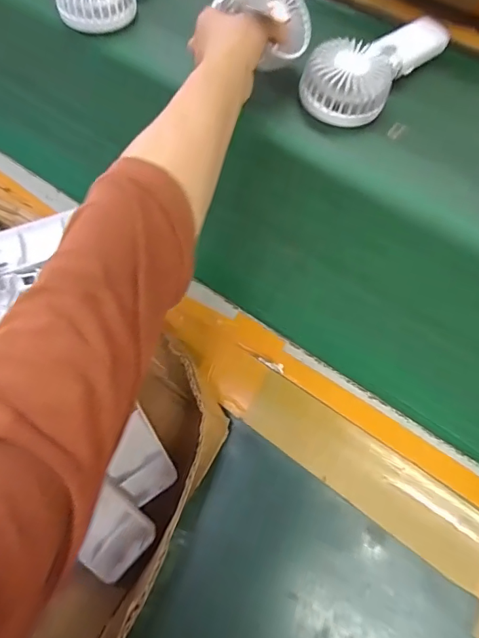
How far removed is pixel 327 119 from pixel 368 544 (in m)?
0.362

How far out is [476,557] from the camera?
304 millimetres

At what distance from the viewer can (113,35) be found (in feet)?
1.685

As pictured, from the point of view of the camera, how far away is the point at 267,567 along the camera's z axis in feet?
1.028

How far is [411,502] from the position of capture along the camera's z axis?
12.41 inches

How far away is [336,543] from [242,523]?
0.063 meters

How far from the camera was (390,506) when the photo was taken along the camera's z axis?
315mm

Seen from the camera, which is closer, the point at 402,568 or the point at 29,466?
the point at 29,466

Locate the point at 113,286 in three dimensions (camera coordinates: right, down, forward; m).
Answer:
(-0.062, -0.017, 0.221)

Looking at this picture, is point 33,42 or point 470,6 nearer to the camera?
point 470,6

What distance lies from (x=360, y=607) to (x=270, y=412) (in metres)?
0.126

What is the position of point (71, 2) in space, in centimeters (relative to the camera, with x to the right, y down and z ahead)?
(-18.6, -35.2, 45.9)

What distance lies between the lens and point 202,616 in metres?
0.307

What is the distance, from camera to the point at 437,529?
310 mm

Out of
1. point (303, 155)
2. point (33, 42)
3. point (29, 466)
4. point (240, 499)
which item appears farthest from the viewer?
point (33, 42)

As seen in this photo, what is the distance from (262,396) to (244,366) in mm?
25

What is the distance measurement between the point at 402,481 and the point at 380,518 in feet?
0.092

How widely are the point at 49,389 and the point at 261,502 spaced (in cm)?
19.2

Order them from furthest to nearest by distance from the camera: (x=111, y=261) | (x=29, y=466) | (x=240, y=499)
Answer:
1. (x=240, y=499)
2. (x=111, y=261)
3. (x=29, y=466)

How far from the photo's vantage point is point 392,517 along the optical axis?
1.028 feet

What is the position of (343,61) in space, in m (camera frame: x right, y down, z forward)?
(0.101, -0.251, 0.407)

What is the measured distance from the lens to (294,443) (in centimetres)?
33.1

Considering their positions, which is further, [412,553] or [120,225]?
[412,553]
